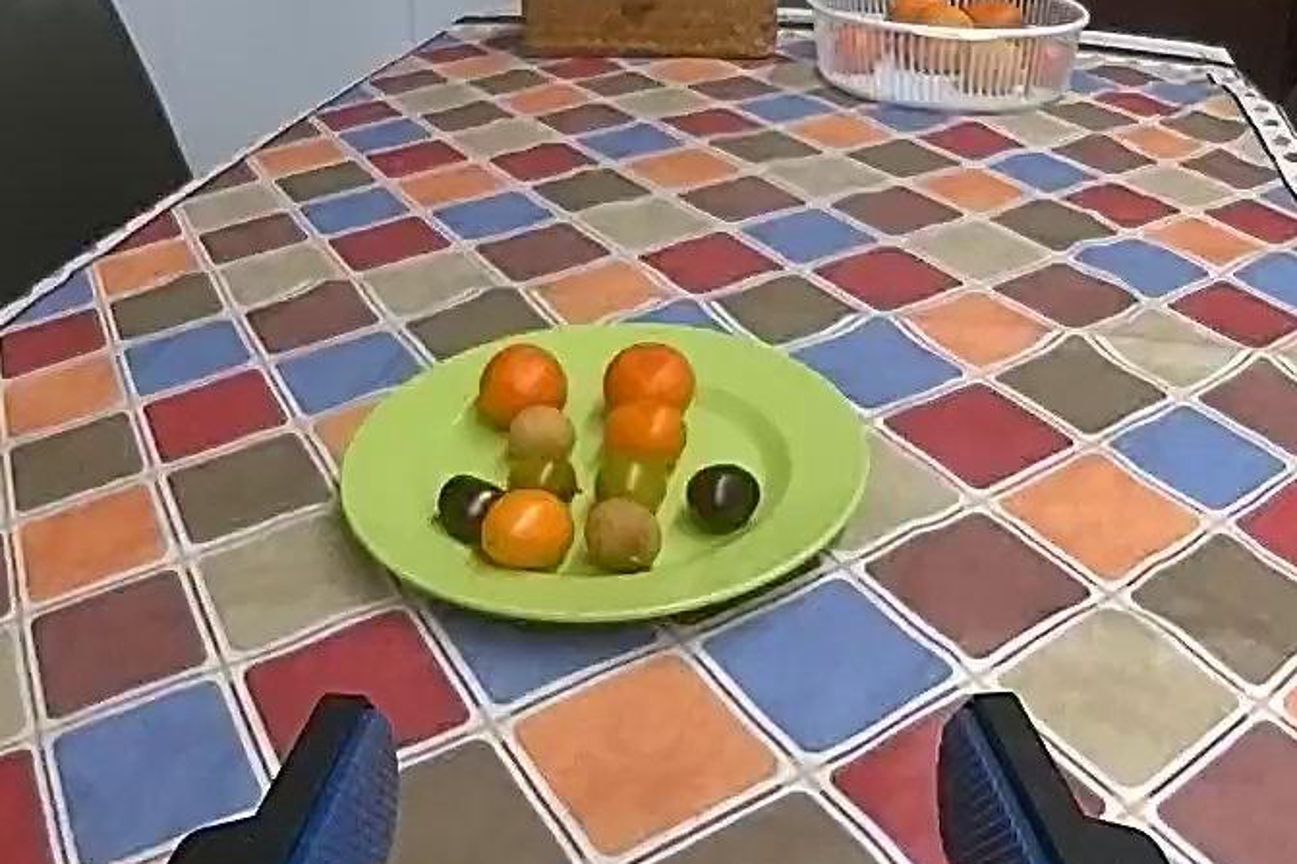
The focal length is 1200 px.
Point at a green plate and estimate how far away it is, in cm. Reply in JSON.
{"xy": [762, 412], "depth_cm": 51.6}
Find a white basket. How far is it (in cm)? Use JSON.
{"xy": [868, 55], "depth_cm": 94.8}
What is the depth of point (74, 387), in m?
0.58
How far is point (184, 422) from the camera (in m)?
0.55
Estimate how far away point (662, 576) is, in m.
0.42
